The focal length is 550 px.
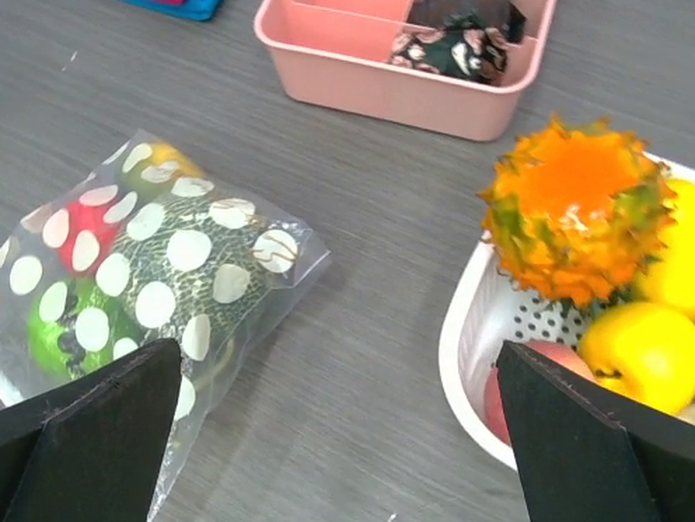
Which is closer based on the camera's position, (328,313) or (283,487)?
(283,487)

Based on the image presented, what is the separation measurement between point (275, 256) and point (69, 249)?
0.155 meters

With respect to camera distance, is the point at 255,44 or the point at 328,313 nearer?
the point at 328,313

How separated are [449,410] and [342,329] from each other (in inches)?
4.16

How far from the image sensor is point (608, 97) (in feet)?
1.678

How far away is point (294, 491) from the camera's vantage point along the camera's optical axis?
402 millimetres

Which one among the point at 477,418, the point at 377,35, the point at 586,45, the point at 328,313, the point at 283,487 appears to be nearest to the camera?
the point at 477,418

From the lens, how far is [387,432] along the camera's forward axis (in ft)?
1.355

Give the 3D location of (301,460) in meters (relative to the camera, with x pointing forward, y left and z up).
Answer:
(0.410, 0.035, -0.152)

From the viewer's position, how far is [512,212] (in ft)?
0.968

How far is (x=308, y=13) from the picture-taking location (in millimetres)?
496

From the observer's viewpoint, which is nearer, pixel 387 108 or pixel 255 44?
pixel 387 108

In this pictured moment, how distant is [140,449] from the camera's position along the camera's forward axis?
118 millimetres

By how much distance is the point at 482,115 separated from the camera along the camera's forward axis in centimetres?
46.1

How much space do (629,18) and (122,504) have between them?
24.14 inches

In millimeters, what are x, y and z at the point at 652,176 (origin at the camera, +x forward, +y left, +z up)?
(278, -155, 43)

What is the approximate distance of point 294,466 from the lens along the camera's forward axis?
1.342 feet

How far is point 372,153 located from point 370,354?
0.614 feet

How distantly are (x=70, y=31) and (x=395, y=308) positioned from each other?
0.467 metres

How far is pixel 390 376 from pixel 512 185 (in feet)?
0.639

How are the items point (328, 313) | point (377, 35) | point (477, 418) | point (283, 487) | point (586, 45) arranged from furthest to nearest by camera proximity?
point (586, 45), point (377, 35), point (328, 313), point (283, 487), point (477, 418)

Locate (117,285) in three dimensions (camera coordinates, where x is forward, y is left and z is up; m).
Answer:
(0.359, 0.152, -0.016)

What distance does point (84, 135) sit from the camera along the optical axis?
0.544m
